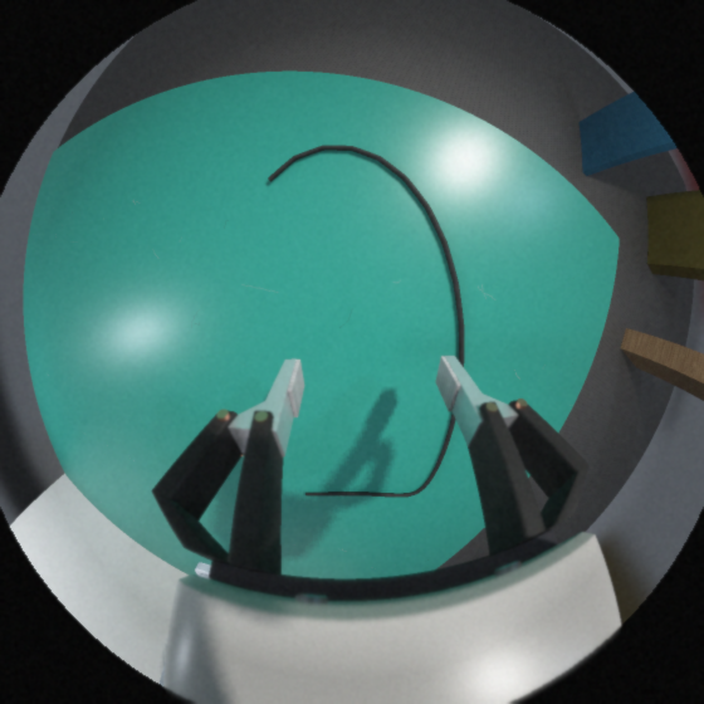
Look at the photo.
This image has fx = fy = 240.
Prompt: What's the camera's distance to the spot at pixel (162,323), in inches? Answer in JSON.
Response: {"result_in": 5.7}

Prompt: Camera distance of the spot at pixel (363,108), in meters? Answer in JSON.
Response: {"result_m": 0.104}

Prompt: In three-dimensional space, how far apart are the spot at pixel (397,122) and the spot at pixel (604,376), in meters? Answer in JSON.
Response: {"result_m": 1.932}

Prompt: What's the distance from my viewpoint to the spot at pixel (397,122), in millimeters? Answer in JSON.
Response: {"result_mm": 106}

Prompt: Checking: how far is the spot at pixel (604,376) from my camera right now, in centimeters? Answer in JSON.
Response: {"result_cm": 97.4}

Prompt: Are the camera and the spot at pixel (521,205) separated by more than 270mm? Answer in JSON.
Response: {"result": false}

